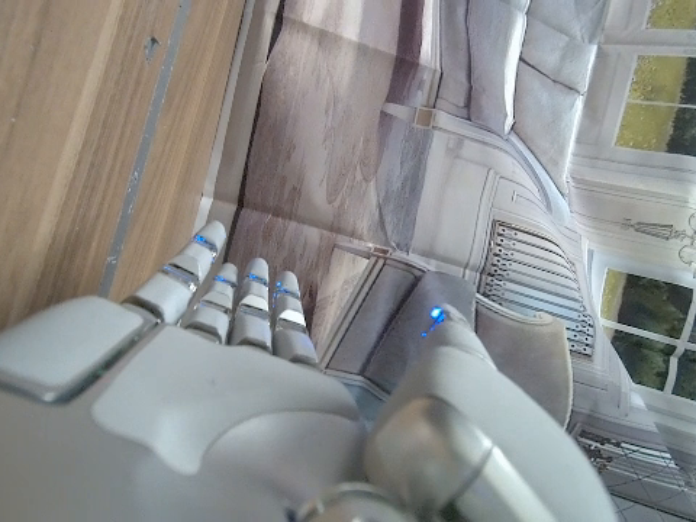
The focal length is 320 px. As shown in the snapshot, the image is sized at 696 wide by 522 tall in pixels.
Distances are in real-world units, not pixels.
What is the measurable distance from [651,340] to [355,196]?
1.833 feet

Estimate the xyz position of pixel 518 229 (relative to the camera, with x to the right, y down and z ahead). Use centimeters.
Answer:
(23.1, -3.9, 48.6)

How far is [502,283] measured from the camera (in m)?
0.478

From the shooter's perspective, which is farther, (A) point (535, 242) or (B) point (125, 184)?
(A) point (535, 242)

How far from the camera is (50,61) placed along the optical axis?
12.8 cm

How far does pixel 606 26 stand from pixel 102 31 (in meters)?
0.817

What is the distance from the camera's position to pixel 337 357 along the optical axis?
454 mm

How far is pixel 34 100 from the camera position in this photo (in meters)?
0.124

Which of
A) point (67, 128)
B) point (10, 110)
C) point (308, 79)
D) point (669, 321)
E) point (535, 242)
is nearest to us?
point (10, 110)

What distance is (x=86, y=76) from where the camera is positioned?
15.3 cm

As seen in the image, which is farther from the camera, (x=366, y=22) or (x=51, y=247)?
(x=366, y=22)

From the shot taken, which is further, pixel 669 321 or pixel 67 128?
pixel 669 321

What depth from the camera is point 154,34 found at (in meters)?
0.214

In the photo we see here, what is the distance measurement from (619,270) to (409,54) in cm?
49.5

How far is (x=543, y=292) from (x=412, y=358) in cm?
20.0

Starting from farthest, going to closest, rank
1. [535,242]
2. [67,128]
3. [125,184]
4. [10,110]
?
[535,242] > [125,184] > [67,128] > [10,110]

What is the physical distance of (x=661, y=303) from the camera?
616 millimetres

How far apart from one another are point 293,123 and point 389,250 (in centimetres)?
20.4

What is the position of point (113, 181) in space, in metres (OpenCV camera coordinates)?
(-0.161, -0.050, 0.201)

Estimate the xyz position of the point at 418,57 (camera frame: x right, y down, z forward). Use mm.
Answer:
(94, -261, 472)

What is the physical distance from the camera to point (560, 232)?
559 millimetres

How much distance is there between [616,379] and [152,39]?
2.213 ft

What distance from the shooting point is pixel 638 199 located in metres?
0.623
